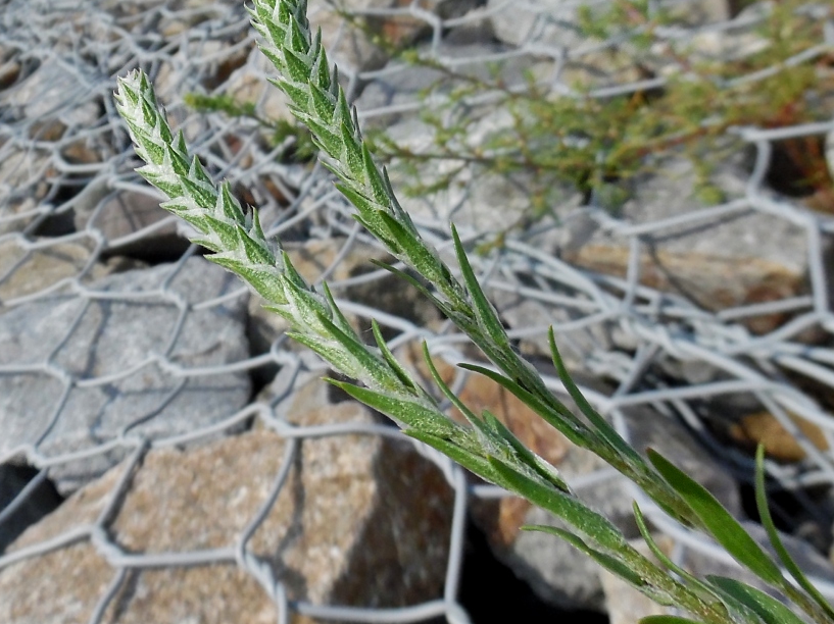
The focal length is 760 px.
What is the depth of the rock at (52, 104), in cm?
53.7
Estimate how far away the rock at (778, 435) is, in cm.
32.2
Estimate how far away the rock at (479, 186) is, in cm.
36.5
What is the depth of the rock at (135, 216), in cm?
43.6
